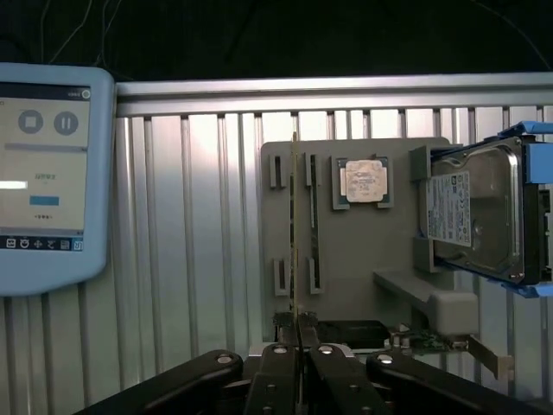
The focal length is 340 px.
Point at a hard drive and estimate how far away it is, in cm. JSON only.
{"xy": [485, 220], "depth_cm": 25.2}
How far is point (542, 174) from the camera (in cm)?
21.5
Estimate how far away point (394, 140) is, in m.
0.366
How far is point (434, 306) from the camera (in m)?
0.237
